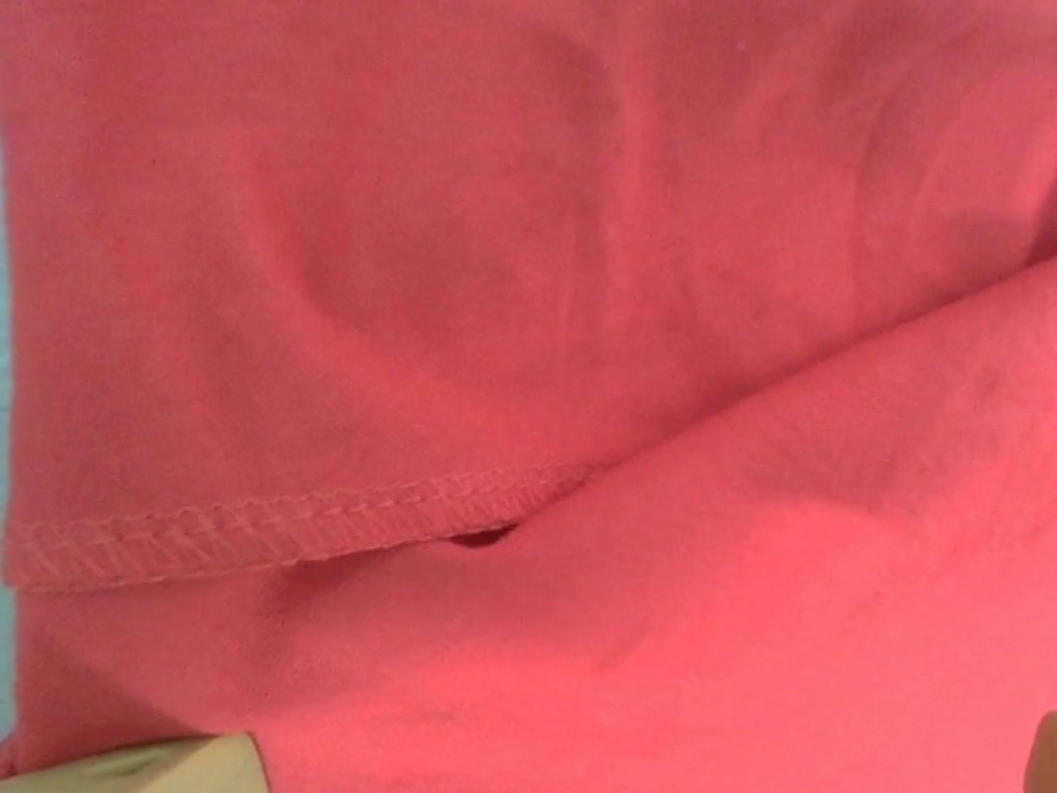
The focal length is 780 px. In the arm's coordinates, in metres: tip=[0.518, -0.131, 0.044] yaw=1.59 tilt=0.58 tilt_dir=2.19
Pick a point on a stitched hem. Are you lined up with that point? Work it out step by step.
Stitched hem: at (72, 555)
Going straight down, the gripper lands at: (575, 698)
Error right in the image ~ -0.056 m
Error up in the image ~ 0.027 m
Image right, in the arm's axes = (cos(yaw), sin(yaw)) = (cos(1.59), sin(1.59)) = (-0.019, 1.000)
Image up, in the arm's axes = (-sin(yaw), cos(yaw)) = (-1.000, -0.019)
Move = error right * image right + error up * image up = -0.056 * (-0.019, 1.000) + 0.027 * (-1.000, -0.019) = (-0.026, -0.057) m
Target = tip + move = (0.518, -0.131) + (-0.026, -0.057) = (0.492, -0.188) m
Length of the move = sqrt((-0.026)**2 + (-0.057)**2) = 0.063 m
Lined up (within 0.02 m)? 0.063 >= 0.02, so no
